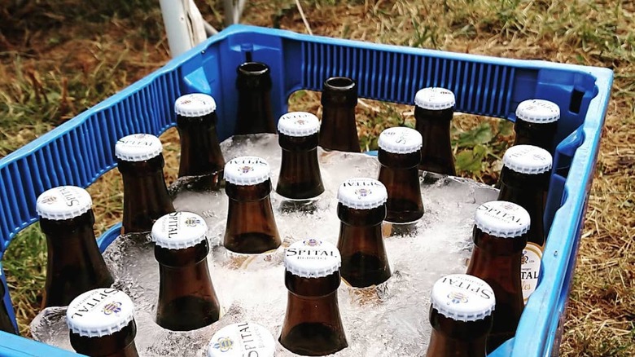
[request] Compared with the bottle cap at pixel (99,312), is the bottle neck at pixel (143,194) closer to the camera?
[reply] nope
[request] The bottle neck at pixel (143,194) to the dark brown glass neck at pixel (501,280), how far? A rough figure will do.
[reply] roughly 0.22 meters
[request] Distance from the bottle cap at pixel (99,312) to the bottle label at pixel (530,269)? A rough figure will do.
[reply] About 0.26 meters, straight-line.
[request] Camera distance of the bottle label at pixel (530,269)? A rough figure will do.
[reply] Around 0.61 meters.
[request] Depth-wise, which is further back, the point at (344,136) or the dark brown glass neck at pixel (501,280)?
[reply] The point at (344,136) is more distant.
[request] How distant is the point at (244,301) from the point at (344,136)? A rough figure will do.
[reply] It's about 0.18 meters.
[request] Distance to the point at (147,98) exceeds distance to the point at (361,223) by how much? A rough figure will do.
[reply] My estimate is 0.13 meters.
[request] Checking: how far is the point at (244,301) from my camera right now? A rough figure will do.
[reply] Roughly 0.59 meters.
